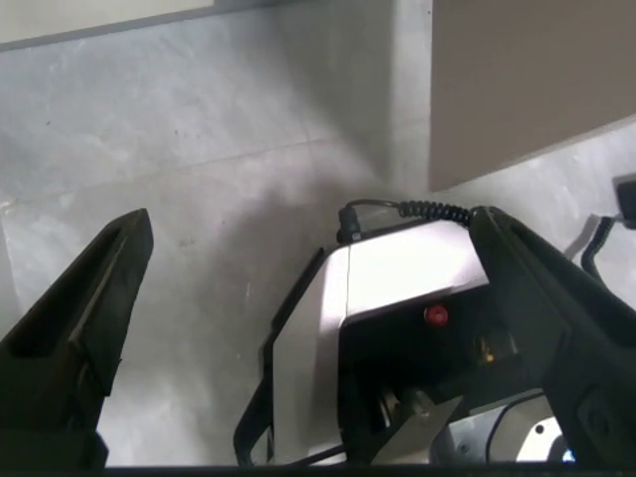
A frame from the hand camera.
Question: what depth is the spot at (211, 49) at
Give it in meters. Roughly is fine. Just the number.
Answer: 0.80

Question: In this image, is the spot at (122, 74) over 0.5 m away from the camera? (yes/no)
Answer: yes

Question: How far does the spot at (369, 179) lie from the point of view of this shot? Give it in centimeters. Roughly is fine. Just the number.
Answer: 84

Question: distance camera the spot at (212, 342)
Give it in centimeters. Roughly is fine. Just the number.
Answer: 77

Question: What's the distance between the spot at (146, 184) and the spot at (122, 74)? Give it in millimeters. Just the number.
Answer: 208

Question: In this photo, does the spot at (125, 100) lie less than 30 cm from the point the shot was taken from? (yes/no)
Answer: no

